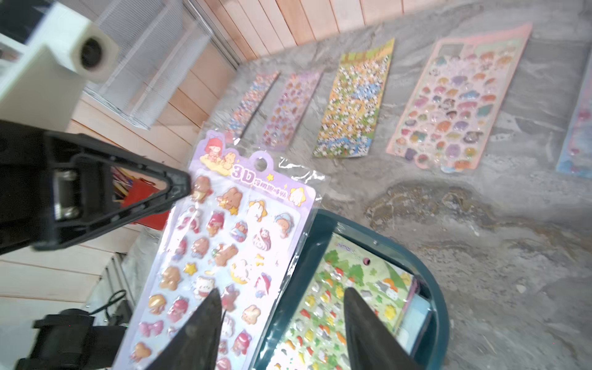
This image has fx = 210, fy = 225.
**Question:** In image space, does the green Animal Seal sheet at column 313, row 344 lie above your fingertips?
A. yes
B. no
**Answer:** B. no

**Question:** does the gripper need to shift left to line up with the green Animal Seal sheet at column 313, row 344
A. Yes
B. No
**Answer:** B. No

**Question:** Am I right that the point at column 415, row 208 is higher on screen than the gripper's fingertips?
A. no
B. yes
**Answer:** B. yes

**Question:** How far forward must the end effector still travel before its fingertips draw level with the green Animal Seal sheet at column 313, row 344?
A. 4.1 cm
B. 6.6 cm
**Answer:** B. 6.6 cm

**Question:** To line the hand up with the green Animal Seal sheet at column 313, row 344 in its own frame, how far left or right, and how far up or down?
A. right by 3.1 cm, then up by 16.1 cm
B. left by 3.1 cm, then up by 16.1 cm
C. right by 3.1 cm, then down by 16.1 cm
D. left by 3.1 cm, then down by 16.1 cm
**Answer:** C. right by 3.1 cm, then down by 16.1 cm

